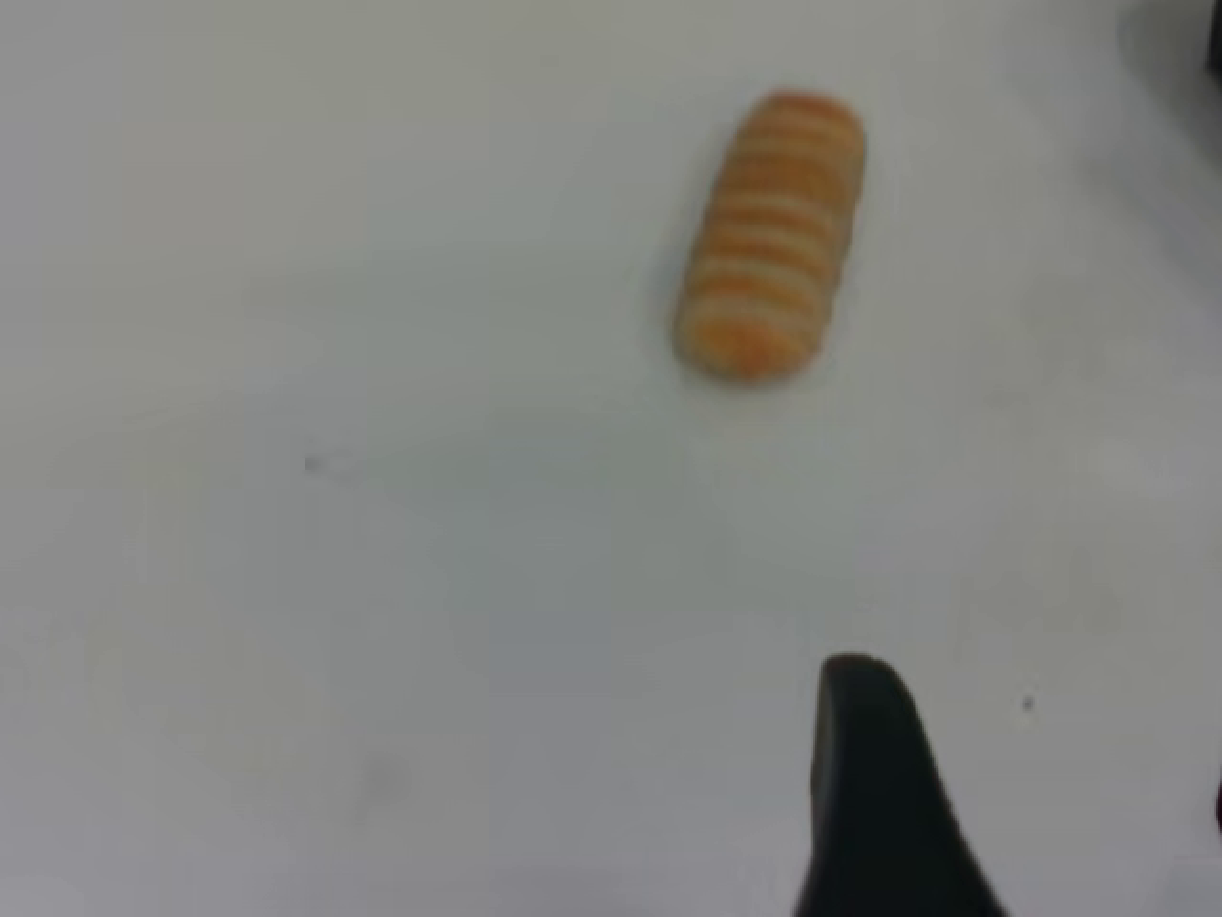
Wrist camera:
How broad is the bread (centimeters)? ~6.4 cm
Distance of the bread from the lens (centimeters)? ~49.1 cm
